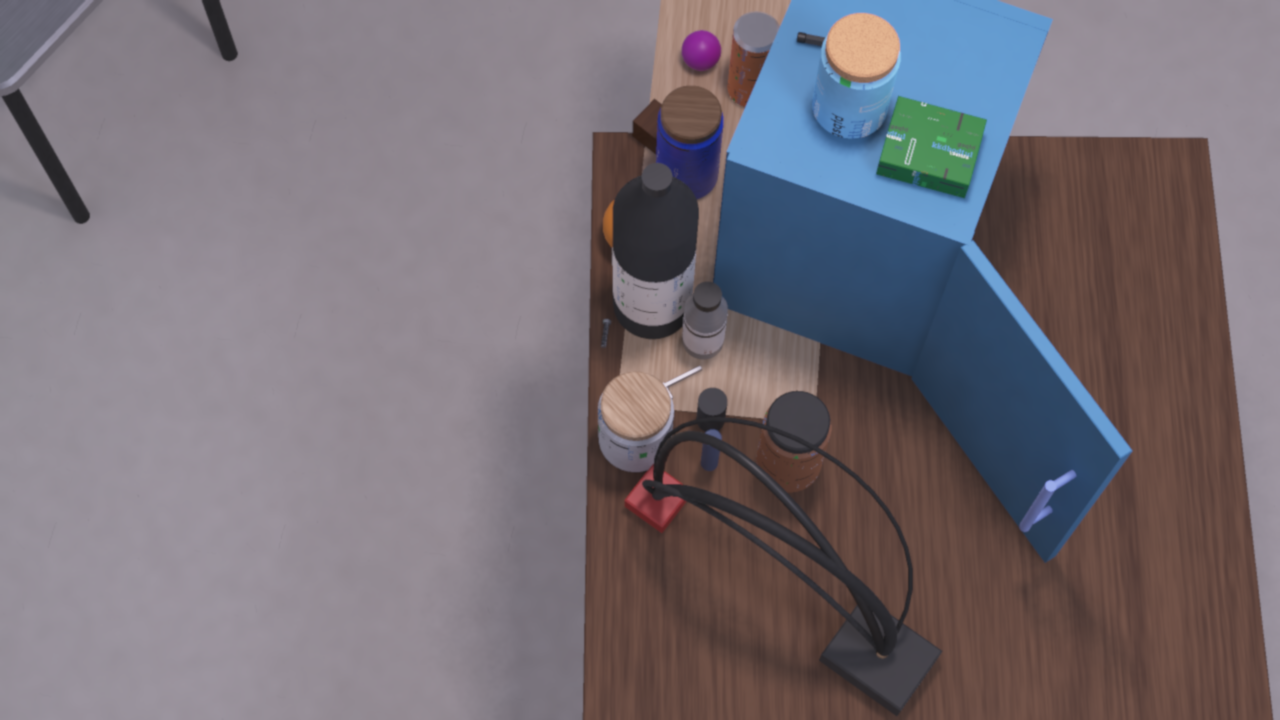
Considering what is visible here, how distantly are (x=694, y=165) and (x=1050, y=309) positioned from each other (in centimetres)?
43.3

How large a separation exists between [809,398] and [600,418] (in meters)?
0.219

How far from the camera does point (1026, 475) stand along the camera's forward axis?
2026 mm

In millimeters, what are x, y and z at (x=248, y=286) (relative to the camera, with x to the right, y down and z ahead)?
(-639, -120, 3238)

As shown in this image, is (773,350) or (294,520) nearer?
(773,350)

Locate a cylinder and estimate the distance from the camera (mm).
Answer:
[710, 453], 2096 mm

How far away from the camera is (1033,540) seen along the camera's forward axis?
2107mm

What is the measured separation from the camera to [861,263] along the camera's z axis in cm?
199.0

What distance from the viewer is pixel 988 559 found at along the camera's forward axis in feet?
6.946

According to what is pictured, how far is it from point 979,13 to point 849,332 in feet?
1.251

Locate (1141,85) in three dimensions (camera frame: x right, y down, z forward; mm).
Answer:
(858, -470, 3391)

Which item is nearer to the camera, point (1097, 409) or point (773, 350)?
point (1097, 409)

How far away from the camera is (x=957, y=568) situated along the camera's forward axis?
6.933 ft

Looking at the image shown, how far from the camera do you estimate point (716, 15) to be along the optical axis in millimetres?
2361

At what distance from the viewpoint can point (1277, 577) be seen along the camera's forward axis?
10.075 ft

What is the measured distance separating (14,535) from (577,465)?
88.0 centimetres

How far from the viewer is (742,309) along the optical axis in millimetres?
2206

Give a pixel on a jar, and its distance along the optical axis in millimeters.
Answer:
[634, 420], 2052 millimeters

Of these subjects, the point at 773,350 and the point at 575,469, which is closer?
the point at 773,350
